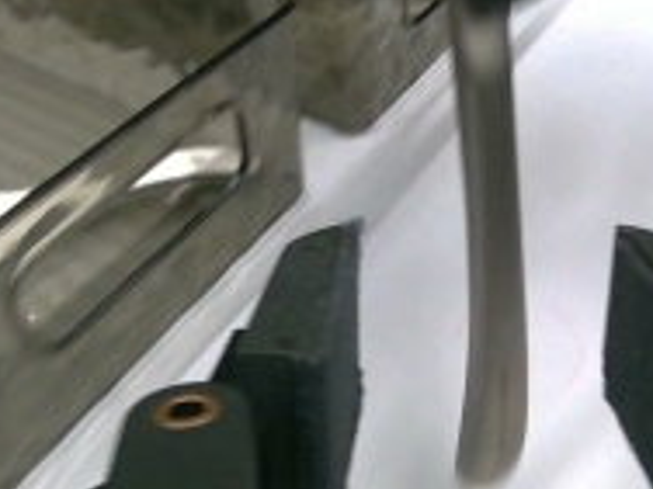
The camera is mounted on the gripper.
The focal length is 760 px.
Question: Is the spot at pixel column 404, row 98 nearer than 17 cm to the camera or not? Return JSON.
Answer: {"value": false}

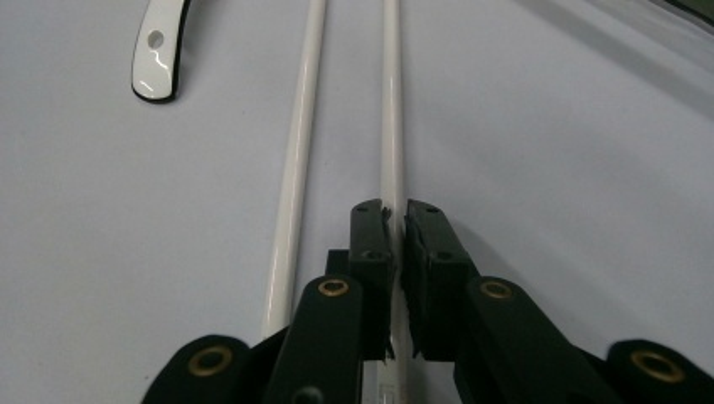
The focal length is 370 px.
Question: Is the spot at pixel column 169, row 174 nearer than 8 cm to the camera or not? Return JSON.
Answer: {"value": false}

